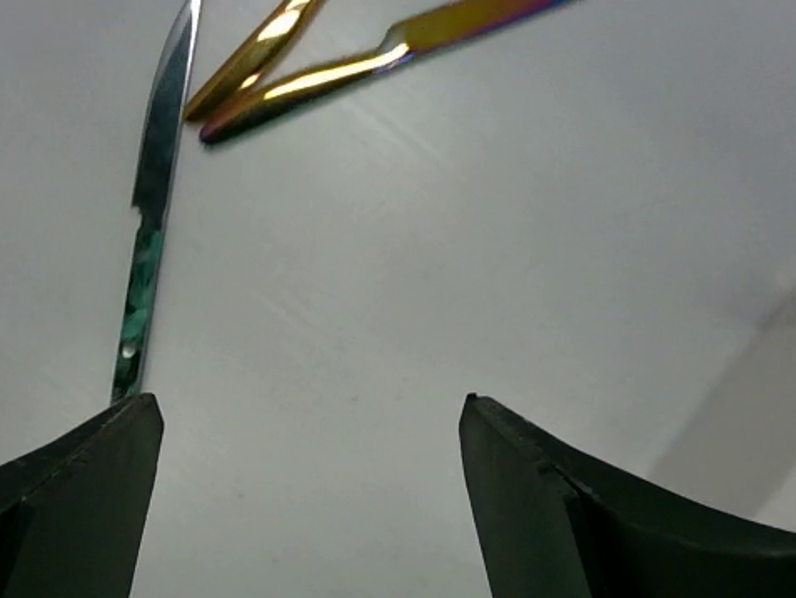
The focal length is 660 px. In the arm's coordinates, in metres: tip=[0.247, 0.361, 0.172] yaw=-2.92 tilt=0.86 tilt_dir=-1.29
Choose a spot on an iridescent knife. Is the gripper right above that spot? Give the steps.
Iridescent knife: pixel (476, 15)
Going straight down, the gripper lands at: (335, 361)
Gap right in the picture ≈ 0.066 m
Gap up in the picture ≈ 0.159 m
Picture right, in the arm's axes = (cos(yaw), sin(yaw)) = (cos(-2.92), sin(-2.92)) = (-0.976, -0.220)
Picture up, in the arm's axes = (-sin(yaw), cos(yaw)) = (0.220, -0.976)
Move = gap right * picture right + gap up * picture up = 0.066 * (-0.976, -0.220) + 0.159 * (0.220, -0.976) = (-0.029, -0.170) m
Target = tip + move = (0.247, 0.361) + (-0.029, -0.170) = (0.218, 0.191) m
Length of the move = sqrt((-0.029)^2 + (-0.170)^2) = 0.172 m
Lined up (within 0.02 m)? 0.172 >= 0.02, so no
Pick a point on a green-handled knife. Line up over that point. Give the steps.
Green-handled knife: pixel (162, 132)
Going straight down, the gripper lands at: (335, 361)
Gap right in the picture ≈ -0.081 m
Gap up in the picture ≈ 0.108 m
Picture right, in the arm's axes = (cos(yaw), sin(yaw)) = (cos(-2.92), sin(-2.92)) = (-0.976, -0.220)
Picture up, in the arm's axes = (-sin(yaw), cos(yaw)) = (0.220, -0.976)
Move = gap right * picture right + gap up * picture up = -0.081 * (-0.976, -0.220) + 0.108 * (0.220, -0.976) = (0.103, -0.088) m
Target = tip + move = (0.247, 0.361) + (0.103, -0.088) = (0.350, 0.273) m
Length of the move = sqrt(0.103^2 + (-0.088)^2) = 0.135 m
Lined up before moving (within 0.02 m)? 0.135 >= 0.02, so no
